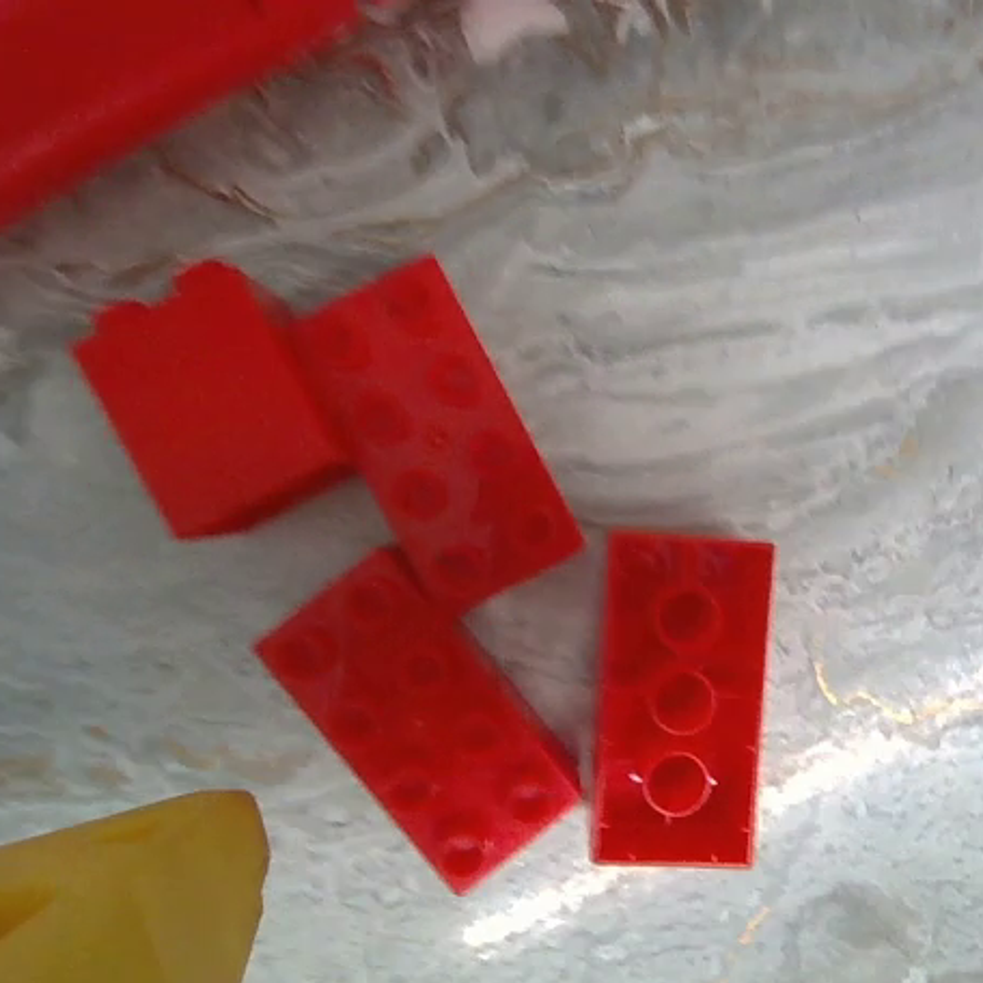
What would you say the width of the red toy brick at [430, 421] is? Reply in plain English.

Roughly 3.1 centimetres.

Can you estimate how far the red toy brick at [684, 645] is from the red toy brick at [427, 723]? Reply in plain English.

Roughly 5.1 centimetres.

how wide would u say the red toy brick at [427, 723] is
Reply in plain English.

Probably around 3.4 centimetres.

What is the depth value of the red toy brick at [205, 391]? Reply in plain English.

Depth: 14.5 centimetres.

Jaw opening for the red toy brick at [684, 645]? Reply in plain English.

Around 3.1 centimetres, I'd say.

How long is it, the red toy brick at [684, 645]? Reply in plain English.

6.3 centimetres, roughly.

